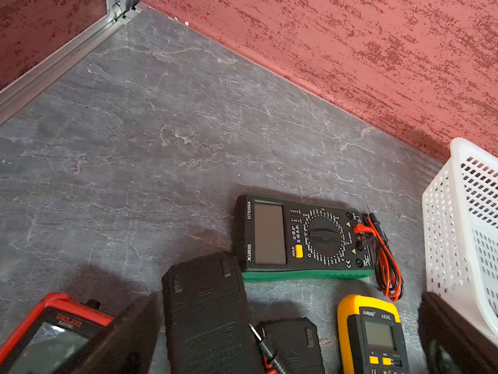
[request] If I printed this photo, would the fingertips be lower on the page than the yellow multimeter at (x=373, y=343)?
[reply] no
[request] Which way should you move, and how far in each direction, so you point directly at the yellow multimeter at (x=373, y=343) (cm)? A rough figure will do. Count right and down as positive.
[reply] [8, 19]
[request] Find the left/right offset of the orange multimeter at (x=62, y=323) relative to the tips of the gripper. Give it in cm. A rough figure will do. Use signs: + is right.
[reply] -15
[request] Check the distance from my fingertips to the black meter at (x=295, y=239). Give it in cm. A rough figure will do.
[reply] 21
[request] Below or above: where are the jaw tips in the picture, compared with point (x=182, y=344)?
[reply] above
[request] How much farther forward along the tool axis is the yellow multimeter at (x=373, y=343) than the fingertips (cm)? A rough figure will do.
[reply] 10
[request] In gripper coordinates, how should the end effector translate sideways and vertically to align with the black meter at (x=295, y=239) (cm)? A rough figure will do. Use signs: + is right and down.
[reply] [1, 13]
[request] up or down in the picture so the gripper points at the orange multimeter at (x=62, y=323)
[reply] down
